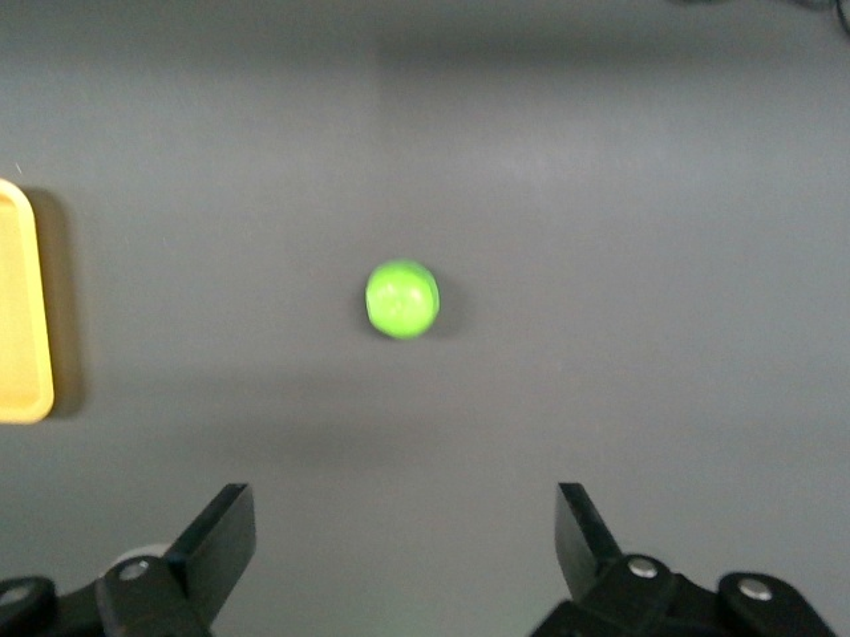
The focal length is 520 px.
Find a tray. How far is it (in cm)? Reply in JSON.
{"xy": [29, 320], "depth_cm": 58.1}
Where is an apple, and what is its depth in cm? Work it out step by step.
Position in the image: (401, 299)
Edges: (402, 260), (402, 339)
Apparent span = 339 - 260 = 79 px
Actual span ≈ 7.8 cm
Depth = focal length * actual span / apparent span = 520 * 7.8 / 79 = 51.3 cm
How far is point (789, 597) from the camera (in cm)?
9.3
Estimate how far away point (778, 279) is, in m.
0.542
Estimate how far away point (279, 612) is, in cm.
63.3
